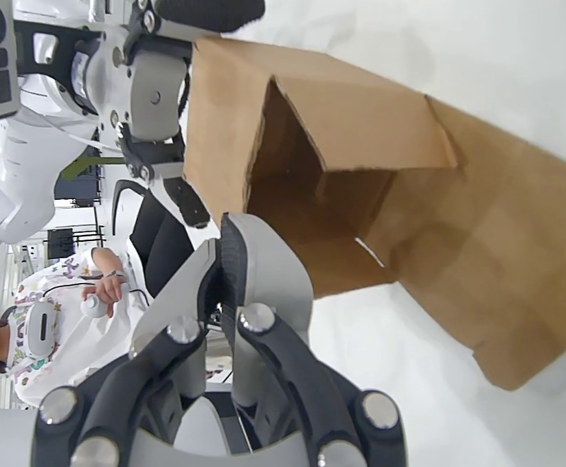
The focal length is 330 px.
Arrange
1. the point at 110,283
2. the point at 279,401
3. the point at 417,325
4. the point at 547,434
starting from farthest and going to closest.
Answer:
1. the point at 110,283
2. the point at 417,325
3. the point at 547,434
4. the point at 279,401

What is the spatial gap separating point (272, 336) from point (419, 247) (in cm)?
10.7

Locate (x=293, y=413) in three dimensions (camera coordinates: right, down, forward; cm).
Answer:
(0.2, 3.8, 6.9)

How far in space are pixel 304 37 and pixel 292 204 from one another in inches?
4.30

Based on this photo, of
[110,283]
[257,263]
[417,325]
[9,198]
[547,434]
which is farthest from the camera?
[110,283]

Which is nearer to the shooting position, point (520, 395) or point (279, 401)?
point (279, 401)

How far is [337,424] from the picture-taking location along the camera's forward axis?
0.06 m

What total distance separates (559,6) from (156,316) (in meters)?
0.16

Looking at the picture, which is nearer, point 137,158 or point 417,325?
point 417,325

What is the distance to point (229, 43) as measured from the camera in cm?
15.4

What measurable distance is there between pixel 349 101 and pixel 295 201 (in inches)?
3.56

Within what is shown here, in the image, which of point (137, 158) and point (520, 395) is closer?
point (520, 395)

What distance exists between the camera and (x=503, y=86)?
124 mm

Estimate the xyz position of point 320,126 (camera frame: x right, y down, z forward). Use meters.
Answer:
(0.013, -0.037, 0.113)

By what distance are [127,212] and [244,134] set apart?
2.991 ft

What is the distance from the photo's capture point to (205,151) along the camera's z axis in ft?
0.54

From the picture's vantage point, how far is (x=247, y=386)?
8.7 cm

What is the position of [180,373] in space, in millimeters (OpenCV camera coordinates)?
(-24, 33, 75)

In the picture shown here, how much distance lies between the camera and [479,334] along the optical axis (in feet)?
0.47

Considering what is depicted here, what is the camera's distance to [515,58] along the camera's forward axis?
0.12 metres

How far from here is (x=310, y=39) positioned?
0.681ft

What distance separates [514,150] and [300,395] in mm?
116

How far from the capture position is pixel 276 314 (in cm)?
8.7
